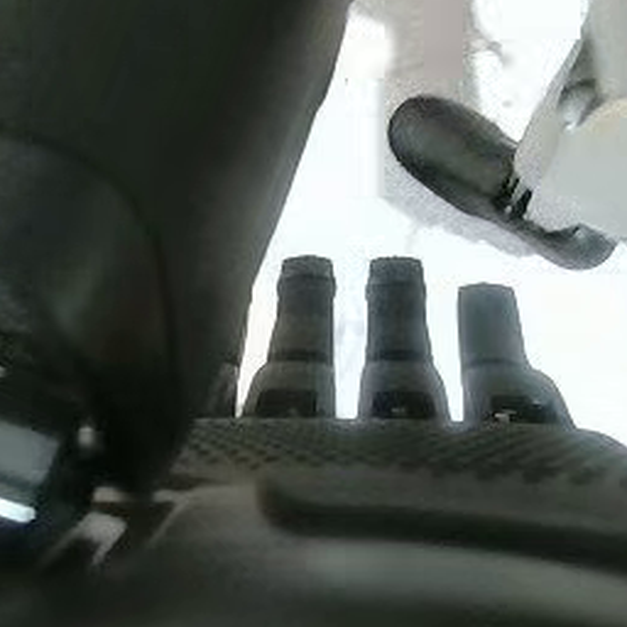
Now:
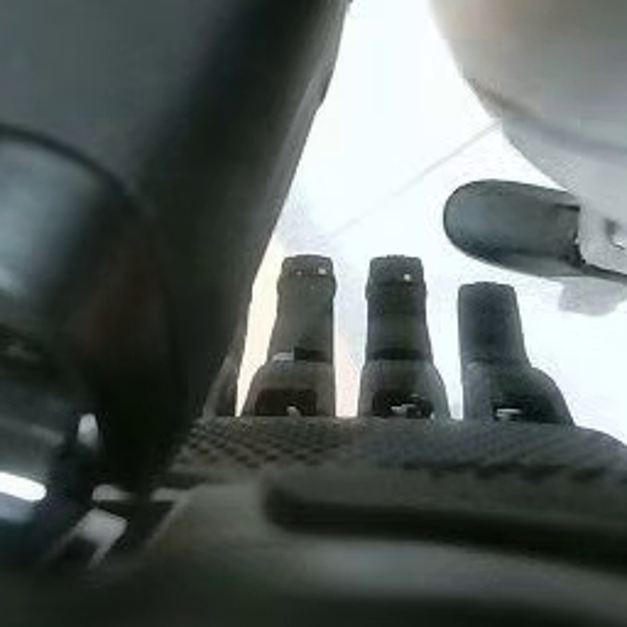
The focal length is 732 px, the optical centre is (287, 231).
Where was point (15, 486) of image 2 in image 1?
moved
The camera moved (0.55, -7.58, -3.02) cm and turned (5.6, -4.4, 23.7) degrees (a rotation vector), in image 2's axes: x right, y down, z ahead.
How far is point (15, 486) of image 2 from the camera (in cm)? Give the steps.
Same point in image 1: it moved, so can't triangulate
Depth by eye ≈ 5.3 cm
